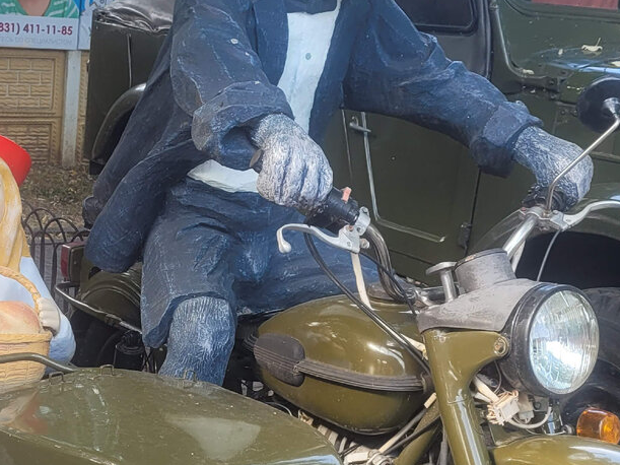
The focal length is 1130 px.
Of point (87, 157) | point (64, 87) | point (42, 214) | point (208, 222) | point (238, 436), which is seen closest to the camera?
point (238, 436)

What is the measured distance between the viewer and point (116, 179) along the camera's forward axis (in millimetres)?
2887

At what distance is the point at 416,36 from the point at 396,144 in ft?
5.99

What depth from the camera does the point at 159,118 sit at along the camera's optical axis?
9.00ft

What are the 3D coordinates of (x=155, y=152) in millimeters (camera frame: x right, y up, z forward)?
(-358, 185, 2617)

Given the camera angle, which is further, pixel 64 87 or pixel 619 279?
pixel 64 87

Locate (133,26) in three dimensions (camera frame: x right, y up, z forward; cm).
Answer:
(-89, 103, 569)

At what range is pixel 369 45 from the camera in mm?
2803

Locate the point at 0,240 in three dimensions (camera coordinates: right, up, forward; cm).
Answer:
(-72, -2, 260)

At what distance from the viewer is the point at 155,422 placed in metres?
1.87

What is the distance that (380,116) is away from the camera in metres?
4.71

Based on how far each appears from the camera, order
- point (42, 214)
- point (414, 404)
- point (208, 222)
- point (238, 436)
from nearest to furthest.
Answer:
1. point (238, 436)
2. point (414, 404)
3. point (208, 222)
4. point (42, 214)

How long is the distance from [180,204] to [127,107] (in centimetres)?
290

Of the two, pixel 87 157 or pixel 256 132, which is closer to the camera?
pixel 256 132

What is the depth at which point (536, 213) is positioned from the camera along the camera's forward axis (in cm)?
221

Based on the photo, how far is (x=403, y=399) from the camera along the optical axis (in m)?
2.17

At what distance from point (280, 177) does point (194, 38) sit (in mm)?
550

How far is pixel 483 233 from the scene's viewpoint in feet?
14.3

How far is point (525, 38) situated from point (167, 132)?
2.21m

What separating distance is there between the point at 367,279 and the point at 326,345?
1.50 feet

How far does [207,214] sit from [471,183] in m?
2.00

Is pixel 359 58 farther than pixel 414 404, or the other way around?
pixel 359 58

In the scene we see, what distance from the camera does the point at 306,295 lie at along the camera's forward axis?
270 cm
